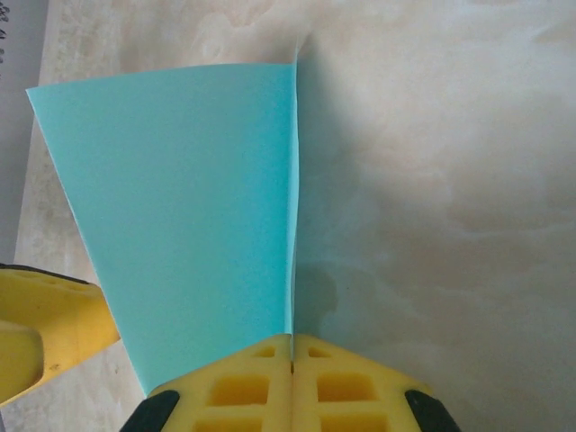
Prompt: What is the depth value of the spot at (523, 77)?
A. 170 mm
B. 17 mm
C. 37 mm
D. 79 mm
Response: D.

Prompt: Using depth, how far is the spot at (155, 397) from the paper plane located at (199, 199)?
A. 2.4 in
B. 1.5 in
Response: A.

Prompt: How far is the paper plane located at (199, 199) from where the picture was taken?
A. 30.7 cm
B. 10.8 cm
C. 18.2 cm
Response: B.

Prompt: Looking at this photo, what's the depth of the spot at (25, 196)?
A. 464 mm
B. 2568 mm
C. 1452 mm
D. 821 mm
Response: A.

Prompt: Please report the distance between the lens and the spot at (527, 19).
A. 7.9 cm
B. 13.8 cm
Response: A.

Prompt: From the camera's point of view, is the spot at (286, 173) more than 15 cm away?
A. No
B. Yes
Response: A.

